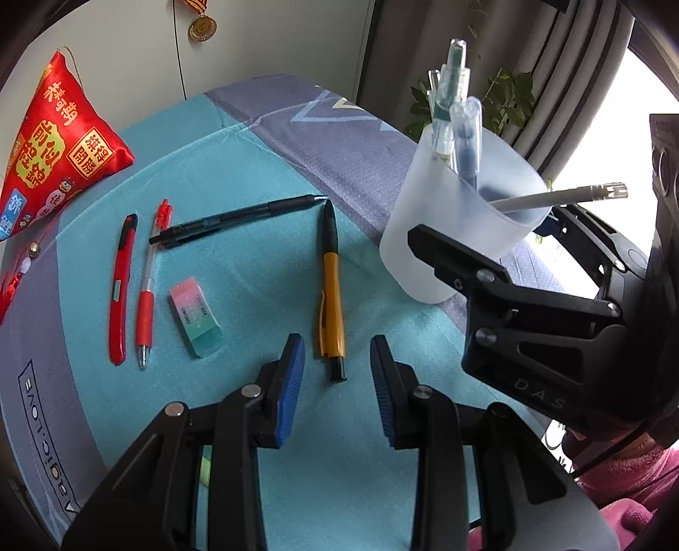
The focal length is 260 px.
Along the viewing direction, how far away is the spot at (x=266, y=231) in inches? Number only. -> 7.0
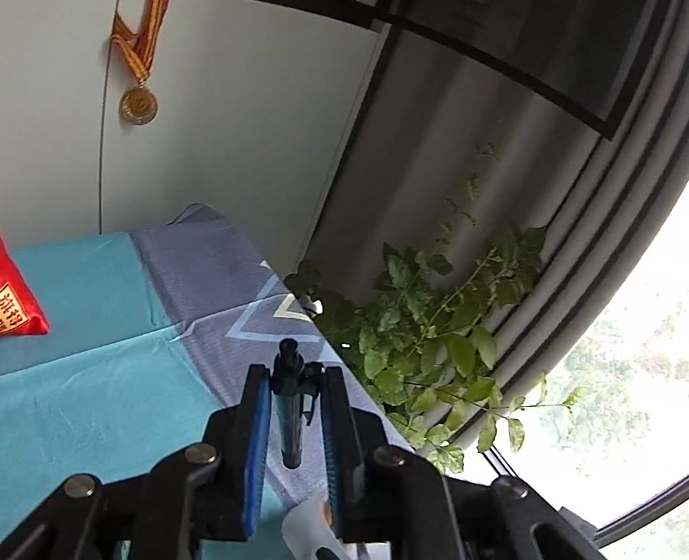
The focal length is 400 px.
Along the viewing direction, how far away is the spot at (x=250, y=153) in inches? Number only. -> 29.3
